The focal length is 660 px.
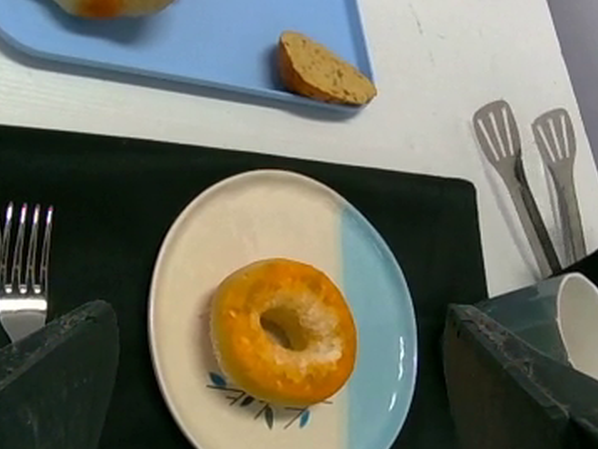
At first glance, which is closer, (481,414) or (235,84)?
(481,414)

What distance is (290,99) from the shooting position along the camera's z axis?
49.7 cm

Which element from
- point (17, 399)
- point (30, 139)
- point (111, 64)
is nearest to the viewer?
point (17, 399)

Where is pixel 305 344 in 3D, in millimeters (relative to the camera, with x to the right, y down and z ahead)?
(4, 72, 391)

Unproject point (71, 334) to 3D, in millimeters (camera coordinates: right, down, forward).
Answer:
(-42, 20, 119)

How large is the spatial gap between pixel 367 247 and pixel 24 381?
1.296ft

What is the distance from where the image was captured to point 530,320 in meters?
0.444

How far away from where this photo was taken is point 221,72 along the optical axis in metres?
0.469

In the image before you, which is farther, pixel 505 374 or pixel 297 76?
pixel 297 76

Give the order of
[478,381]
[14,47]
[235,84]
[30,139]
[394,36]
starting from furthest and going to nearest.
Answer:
[394,36] > [235,84] > [14,47] > [30,139] > [478,381]

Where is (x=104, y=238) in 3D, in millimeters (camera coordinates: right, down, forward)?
(-108, 8, 366)

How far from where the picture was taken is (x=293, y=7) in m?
0.538

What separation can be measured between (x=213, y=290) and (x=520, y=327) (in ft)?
0.693

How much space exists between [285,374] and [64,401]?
10.16 inches

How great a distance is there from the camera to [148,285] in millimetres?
374

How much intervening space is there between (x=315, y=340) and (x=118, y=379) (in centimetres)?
11.5

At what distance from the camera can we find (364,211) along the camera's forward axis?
49.8cm

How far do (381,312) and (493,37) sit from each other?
404mm

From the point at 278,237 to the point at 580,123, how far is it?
1.723 ft

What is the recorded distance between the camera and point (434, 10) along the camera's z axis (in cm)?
67.6

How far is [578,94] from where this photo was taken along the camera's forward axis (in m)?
0.870

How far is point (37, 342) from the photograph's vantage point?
0.113m
